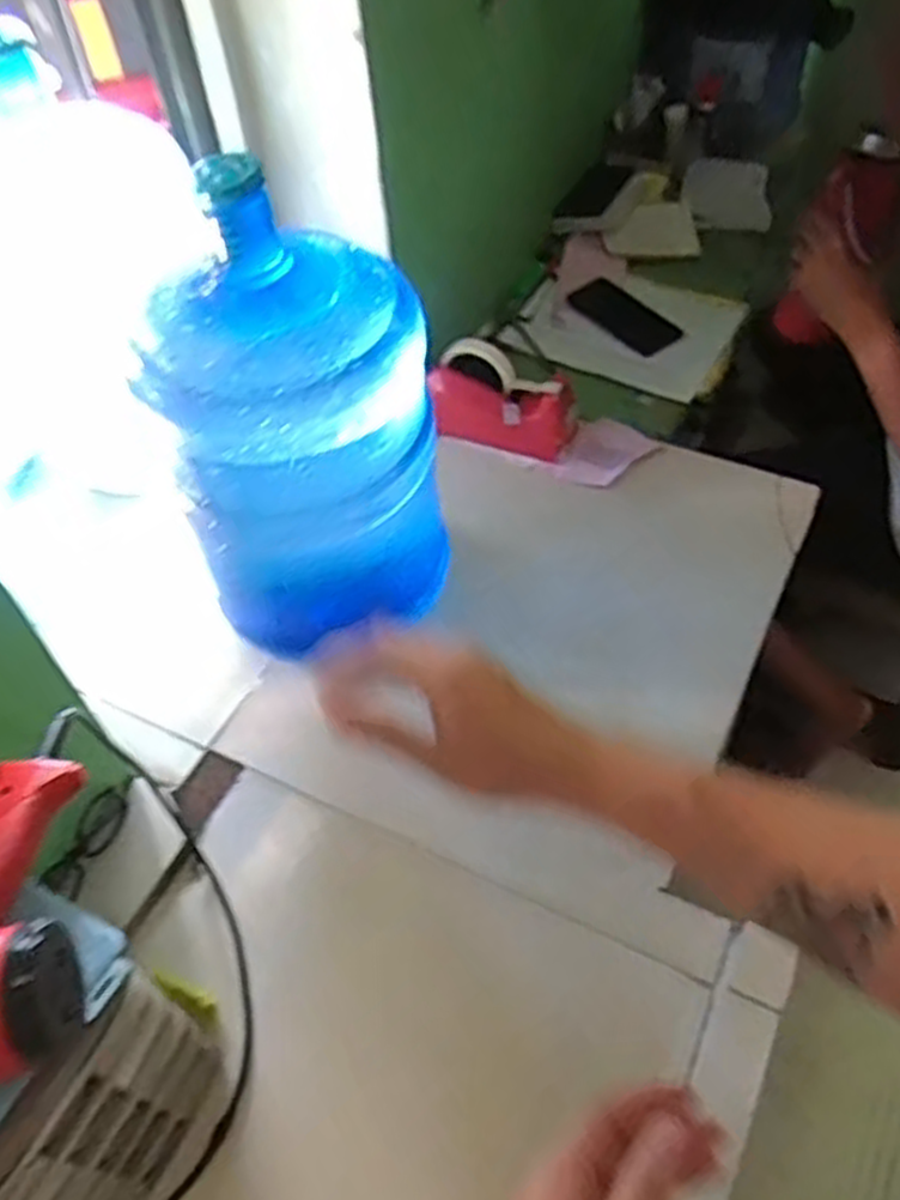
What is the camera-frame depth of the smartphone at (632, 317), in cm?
132.9
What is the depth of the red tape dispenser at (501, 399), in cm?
114.0
